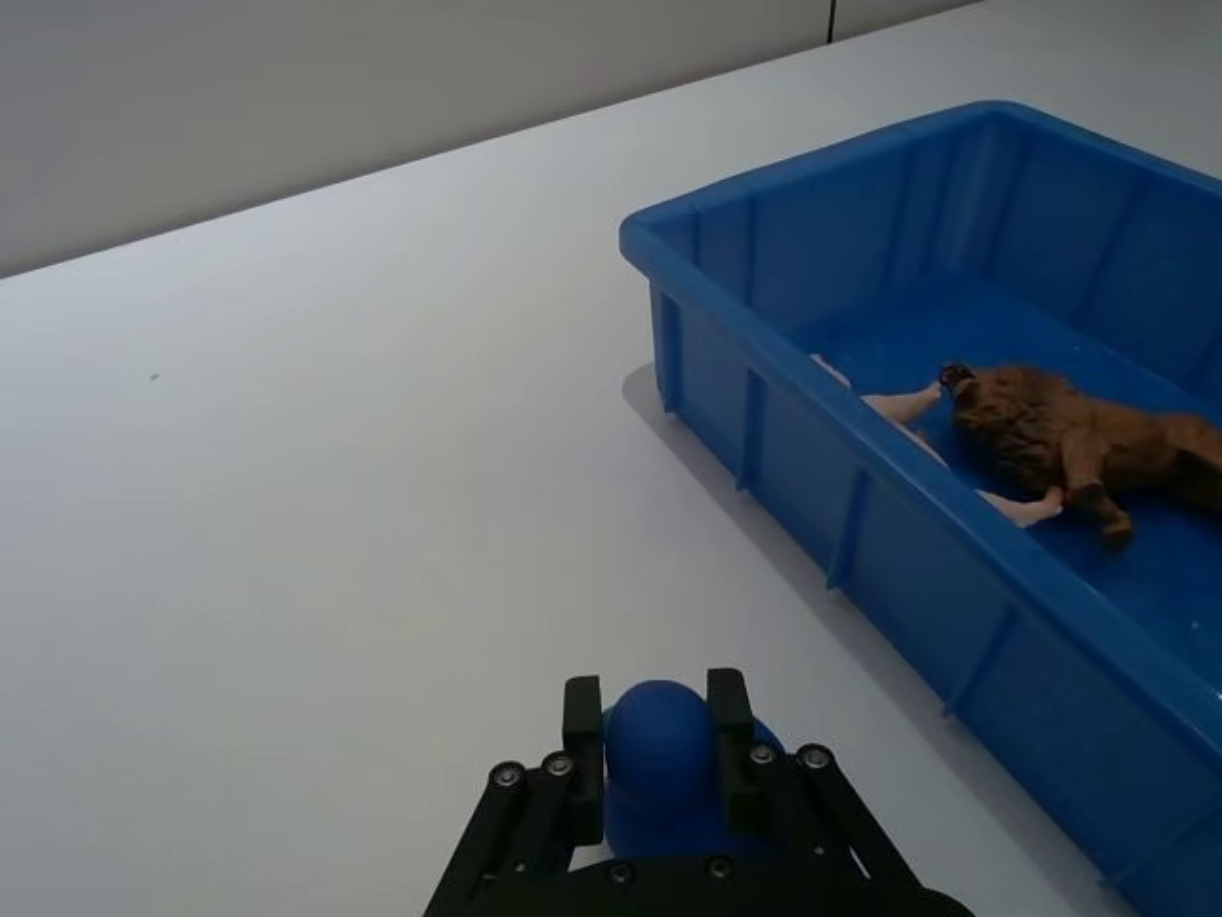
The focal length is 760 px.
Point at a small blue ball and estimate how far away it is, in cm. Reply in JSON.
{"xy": [659, 736], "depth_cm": 15.8}
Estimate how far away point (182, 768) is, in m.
0.192
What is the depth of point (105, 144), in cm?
37.2
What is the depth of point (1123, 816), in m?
0.146
